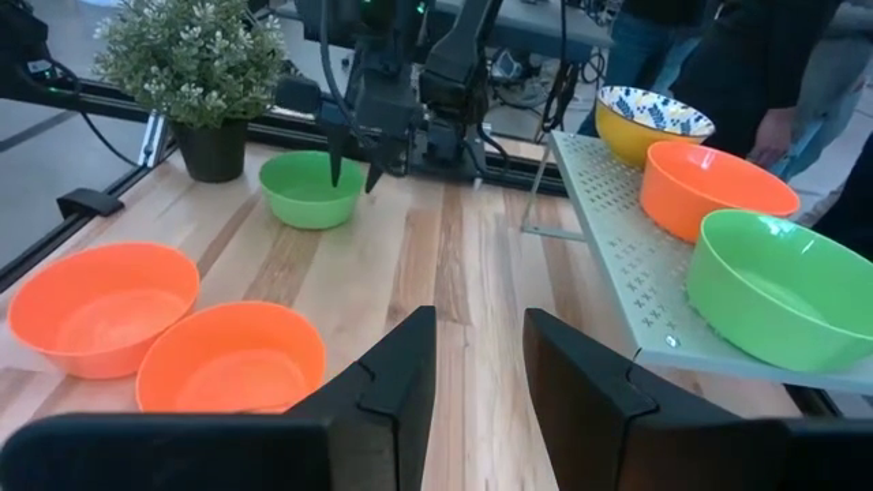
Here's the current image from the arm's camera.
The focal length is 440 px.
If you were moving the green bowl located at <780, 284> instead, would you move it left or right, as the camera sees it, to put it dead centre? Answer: left
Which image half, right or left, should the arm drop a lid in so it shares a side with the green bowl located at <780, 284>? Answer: right
